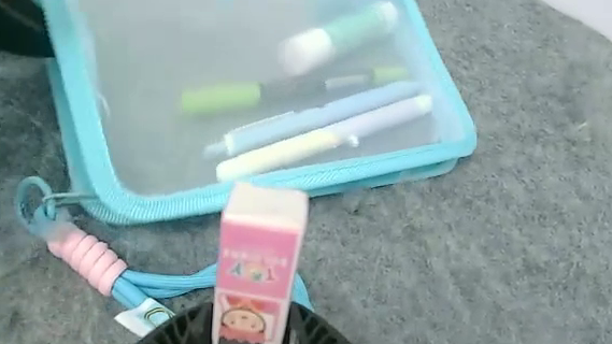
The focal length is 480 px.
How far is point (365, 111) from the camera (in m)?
0.28
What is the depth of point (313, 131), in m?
0.26
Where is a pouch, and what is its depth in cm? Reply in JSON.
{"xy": [247, 42], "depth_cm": 27.6}
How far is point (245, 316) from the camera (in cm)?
11.5
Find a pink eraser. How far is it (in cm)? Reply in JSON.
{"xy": [259, 247], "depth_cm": 10.4}
